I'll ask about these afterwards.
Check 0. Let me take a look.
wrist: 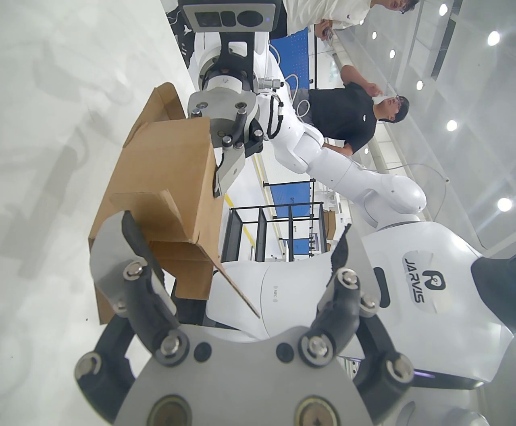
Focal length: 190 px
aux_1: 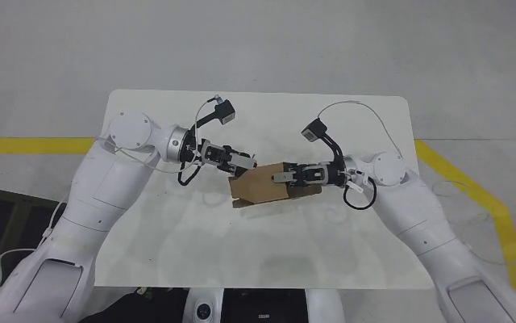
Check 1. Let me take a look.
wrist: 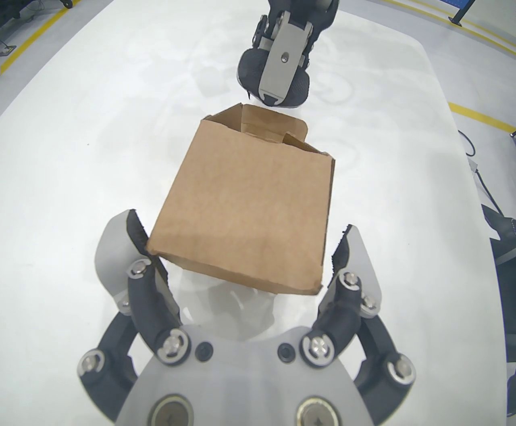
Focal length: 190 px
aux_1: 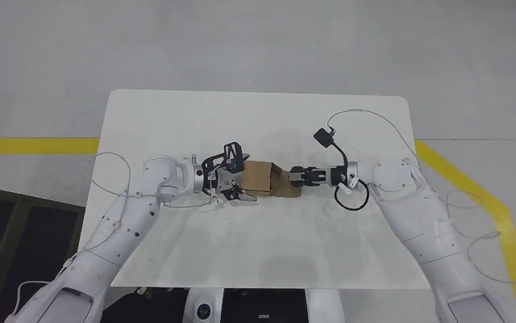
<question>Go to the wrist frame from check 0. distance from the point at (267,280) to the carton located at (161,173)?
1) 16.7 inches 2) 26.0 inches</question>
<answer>1</answer>
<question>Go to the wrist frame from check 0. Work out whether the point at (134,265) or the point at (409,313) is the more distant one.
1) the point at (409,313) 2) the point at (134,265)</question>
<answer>1</answer>
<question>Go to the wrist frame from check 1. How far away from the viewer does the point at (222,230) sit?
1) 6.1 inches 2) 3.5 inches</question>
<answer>2</answer>
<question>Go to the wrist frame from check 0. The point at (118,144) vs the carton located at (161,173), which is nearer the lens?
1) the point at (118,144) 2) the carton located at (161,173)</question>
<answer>2</answer>
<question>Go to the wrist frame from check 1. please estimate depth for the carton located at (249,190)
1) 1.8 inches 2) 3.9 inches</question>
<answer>2</answer>
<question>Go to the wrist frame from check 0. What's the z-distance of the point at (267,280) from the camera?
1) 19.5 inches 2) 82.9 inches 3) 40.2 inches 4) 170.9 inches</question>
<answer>1</answer>
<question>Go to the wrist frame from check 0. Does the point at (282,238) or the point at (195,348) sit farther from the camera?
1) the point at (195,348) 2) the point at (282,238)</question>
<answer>2</answer>
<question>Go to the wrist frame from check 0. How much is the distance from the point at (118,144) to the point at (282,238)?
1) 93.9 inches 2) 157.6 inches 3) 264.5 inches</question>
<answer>2</answer>
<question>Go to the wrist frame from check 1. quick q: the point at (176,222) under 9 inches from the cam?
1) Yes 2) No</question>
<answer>1</answer>
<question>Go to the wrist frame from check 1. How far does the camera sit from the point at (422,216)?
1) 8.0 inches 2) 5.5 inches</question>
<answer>1</answer>
